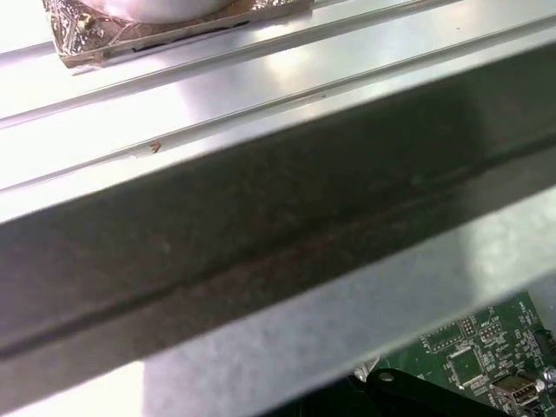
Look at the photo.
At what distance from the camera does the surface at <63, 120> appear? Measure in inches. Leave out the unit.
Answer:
7.4
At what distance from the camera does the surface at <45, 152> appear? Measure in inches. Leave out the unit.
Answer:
7.2
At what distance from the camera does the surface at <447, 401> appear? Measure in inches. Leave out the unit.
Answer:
3.7
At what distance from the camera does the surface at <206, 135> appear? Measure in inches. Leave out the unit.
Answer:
7.7
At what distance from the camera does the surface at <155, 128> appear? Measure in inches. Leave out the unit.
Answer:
7.6
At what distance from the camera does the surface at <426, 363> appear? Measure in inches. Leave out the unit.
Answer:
7.0
